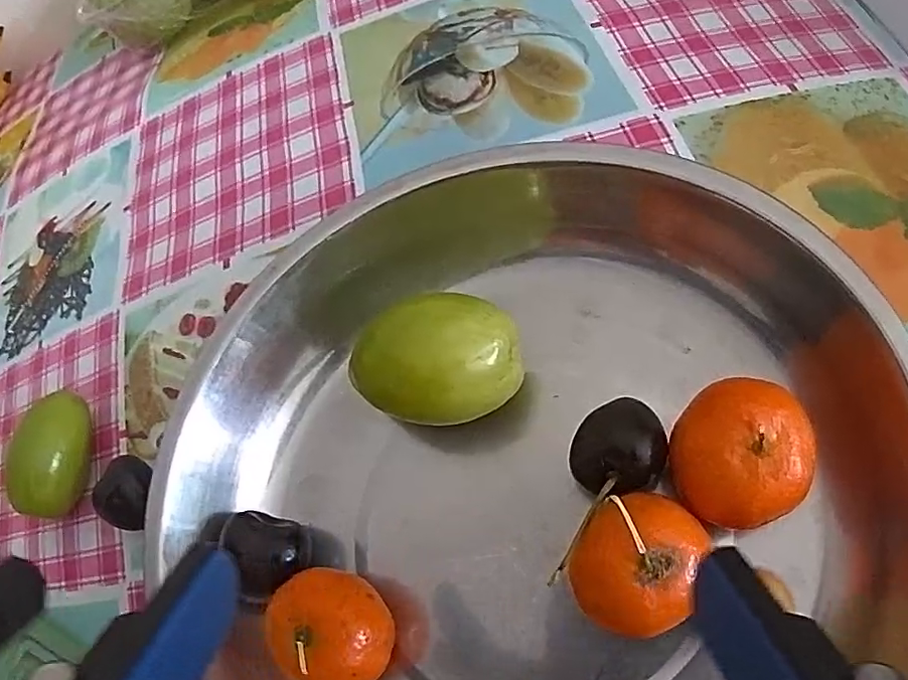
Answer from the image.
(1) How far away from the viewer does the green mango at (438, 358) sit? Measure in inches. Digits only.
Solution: 6.7
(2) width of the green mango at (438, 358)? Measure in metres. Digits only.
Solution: 0.051
